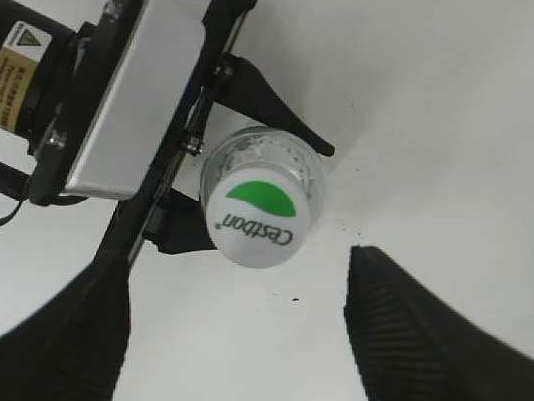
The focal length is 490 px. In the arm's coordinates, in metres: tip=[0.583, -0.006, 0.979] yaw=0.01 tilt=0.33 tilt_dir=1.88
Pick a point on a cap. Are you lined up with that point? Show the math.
Cap: at (261, 220)
Where the gripper would land: (247, 257)
Offset right in the picture ≈ 0.004 m
Offset up in the picture ≈ 0.012 m
Picture right, in the arm's axes = (cos(yaw), sin(yaw)) = (cos(0.01), sin(0.01)) = (1.000, 0.010)
Picture up, in the arm's axes = (-sin(yaw), cos(yaw)) = (-0.010, 1.000)
Move = offset right × picture right + offset up × picture up = 0.004 × (1.000, 0.010) + 0.012 × (-0.010, 1.000) = (0.004, 0.012) m
New position = tip + move = (0.583, -0.006) + (0.004, 0.012) = (0.587, 0.006) m
Distance to move = √(0.004² + 0.012²) = 0.013 m
Lined up (within 0.02 m)? 0.013 < 0.02, so yes
